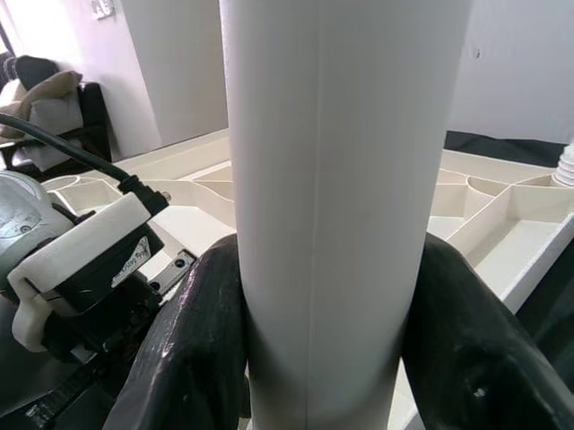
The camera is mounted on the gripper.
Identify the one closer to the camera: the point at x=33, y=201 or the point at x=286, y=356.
the point at x=286, y=356
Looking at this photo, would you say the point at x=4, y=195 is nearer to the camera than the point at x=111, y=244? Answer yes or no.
no
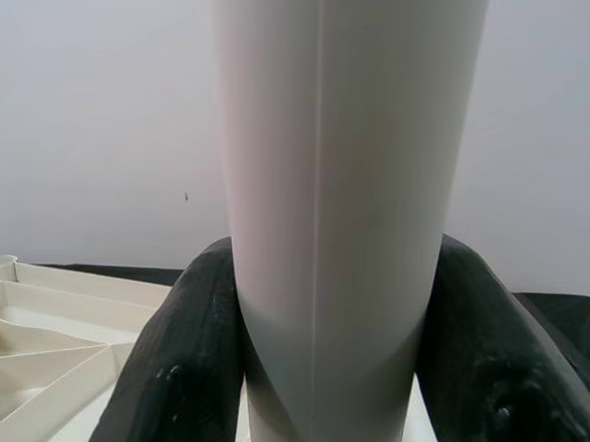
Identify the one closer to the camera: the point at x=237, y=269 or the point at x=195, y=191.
the point at x=237, y=269
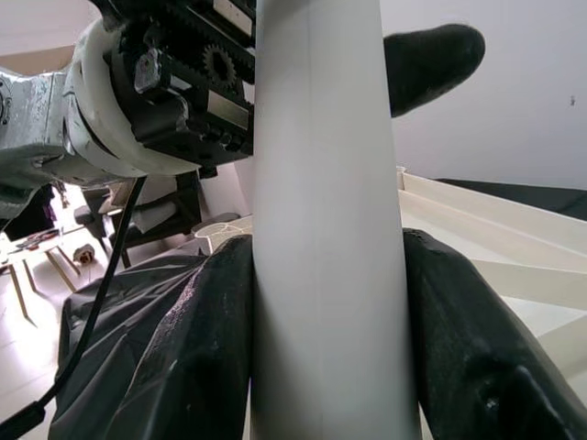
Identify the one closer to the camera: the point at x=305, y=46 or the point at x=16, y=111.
the point at x=305, y=46
